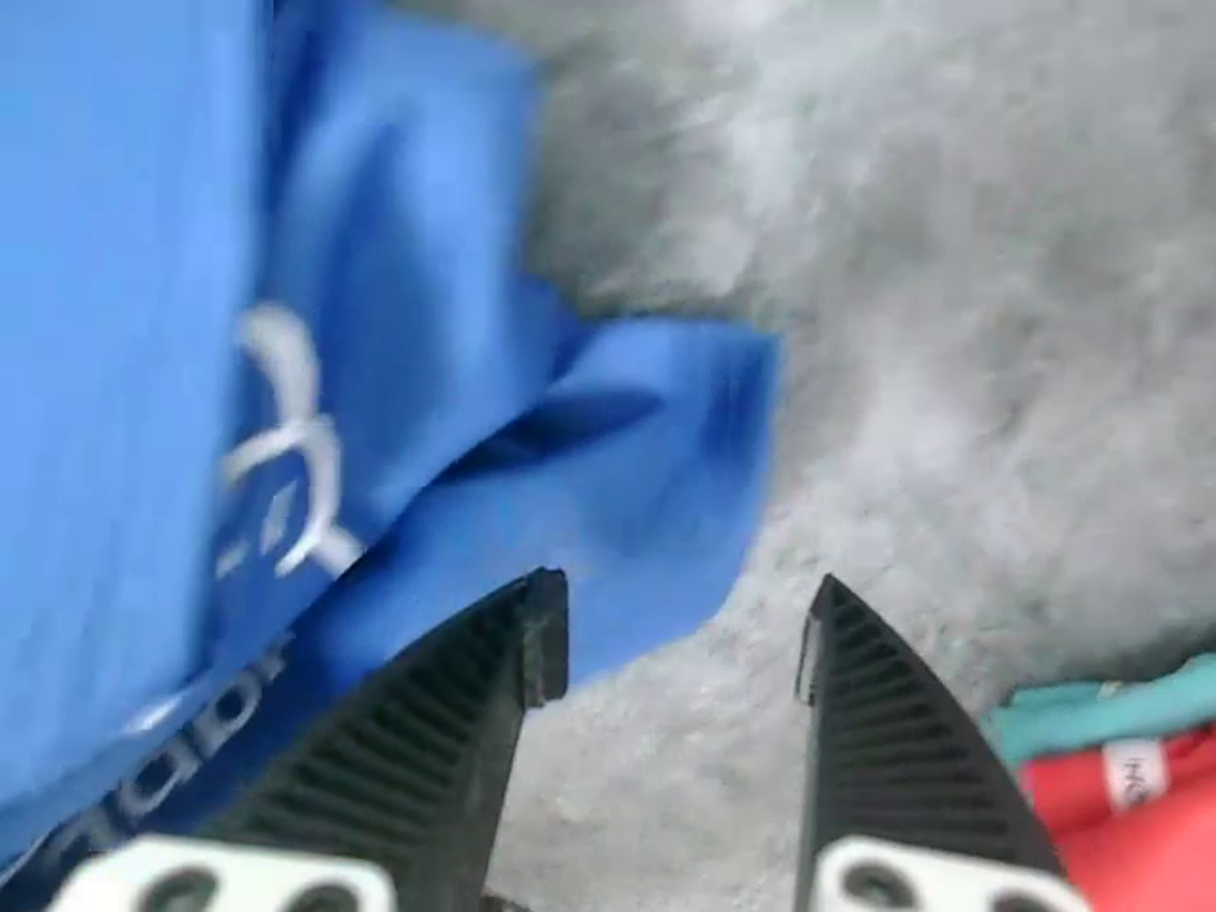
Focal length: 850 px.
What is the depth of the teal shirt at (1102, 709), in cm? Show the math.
Physical size ≈ 1.4 cm
Edges: (1097, 683), (1110, 742)
Size in the image = √((1110 − 1097)² + (742 − 683)²) = 60 px
Distance = focal length × physical size ÷ size in the image = 850 × 1.4 ÷ 60 = 19.8 cm
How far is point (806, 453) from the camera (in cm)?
16.9
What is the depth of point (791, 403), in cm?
16.3
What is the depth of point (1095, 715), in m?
0.185
